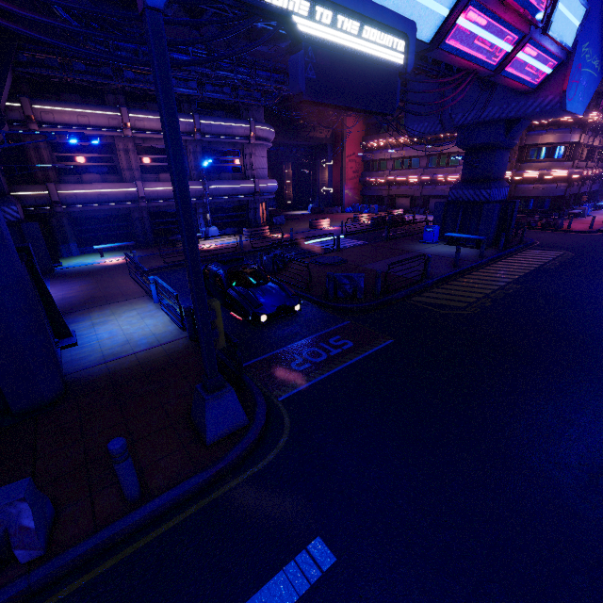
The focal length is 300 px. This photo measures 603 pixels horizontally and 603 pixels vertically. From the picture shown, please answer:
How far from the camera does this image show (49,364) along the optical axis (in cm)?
649

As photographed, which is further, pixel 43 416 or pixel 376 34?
pixel 43 416

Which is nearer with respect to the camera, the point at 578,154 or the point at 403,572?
the point at 403,572

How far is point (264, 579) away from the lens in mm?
3676

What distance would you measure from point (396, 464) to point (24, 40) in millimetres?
27715

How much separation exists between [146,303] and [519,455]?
12320mm

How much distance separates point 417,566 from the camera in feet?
12.3

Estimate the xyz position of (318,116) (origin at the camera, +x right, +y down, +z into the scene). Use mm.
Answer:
(1870, -19861, 32344)

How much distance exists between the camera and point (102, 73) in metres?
17.4

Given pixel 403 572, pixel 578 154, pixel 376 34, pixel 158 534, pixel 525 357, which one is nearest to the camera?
pixel 403 572

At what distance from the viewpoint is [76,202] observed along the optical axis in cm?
2011

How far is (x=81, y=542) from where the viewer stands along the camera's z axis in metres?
3.96

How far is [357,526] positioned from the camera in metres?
4.21

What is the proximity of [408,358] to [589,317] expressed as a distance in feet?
23.4

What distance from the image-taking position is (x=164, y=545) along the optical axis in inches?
160

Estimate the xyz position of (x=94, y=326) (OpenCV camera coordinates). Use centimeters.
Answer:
(-698, 84, 1018)

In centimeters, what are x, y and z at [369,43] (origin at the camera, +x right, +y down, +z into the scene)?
(127, -478, 559)

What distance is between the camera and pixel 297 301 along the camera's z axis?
10008 millimetres

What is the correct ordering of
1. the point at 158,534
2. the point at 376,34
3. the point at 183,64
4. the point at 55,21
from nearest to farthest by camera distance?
1. the point at 158,534
2. the point at 55,21
3. the point at 376,34
4. the point at 183,64

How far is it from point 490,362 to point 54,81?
27526 millimetres

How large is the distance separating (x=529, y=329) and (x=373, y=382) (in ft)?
19.6

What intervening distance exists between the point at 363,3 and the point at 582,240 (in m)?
25.2

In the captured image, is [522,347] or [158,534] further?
[522,347]
